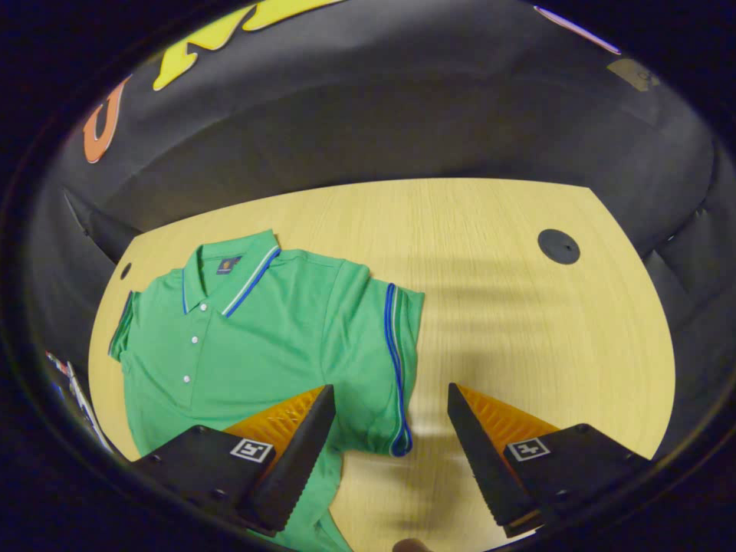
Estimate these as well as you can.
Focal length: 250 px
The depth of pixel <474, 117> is 224 mm.
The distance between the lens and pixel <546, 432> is 61 mm.
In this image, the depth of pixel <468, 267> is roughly 219 mm.
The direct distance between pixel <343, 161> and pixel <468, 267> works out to 243 mm.
